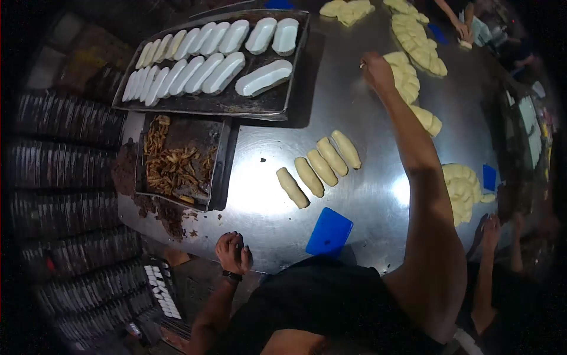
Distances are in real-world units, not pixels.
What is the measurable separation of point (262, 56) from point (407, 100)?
439 mm

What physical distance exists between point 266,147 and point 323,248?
1.024 ft

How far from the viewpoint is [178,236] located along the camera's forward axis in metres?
0.500

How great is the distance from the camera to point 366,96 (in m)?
0.457

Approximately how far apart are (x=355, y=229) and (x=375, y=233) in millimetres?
60

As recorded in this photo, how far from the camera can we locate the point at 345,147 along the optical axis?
0.431 meters

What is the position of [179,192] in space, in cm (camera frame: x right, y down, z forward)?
(-33.5, 5.8, 49.8)

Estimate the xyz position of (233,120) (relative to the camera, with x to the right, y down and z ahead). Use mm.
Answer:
(-154, -154, 492)

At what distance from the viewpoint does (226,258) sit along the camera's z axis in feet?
1.440

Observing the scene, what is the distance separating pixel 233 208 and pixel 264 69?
1.273ft

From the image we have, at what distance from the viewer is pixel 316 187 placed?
0.449 m

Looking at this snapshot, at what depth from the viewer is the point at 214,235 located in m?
0.491

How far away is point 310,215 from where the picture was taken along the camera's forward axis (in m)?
0.457

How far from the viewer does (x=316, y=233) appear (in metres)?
0.452

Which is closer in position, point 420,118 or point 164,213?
point 420,118

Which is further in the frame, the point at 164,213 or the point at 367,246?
the point at 164,213

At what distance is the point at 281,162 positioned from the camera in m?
0.478

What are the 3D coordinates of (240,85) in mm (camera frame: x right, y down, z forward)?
(-117, -222, 410)

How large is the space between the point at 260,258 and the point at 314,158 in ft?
1.031

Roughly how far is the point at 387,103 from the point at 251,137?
36.1 centimetres
